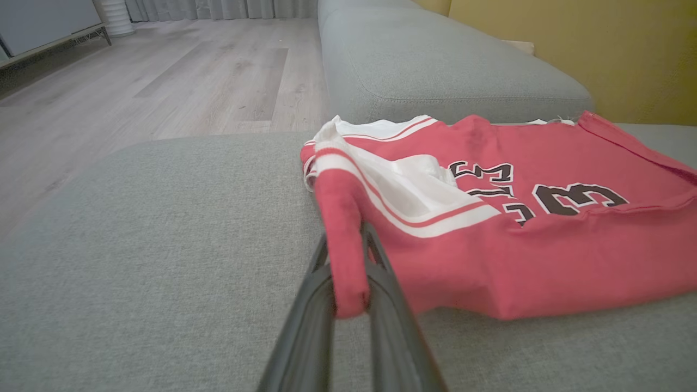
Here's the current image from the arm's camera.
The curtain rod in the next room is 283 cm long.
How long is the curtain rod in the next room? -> The curtain rod in the next room is 283 cm long.
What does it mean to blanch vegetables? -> boil briefly, then cool in ice water
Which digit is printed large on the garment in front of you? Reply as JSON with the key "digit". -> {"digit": 3}
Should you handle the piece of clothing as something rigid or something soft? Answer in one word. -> Soft
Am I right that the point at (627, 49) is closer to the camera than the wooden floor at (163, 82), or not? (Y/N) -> Y
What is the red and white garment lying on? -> a grey sofa seat
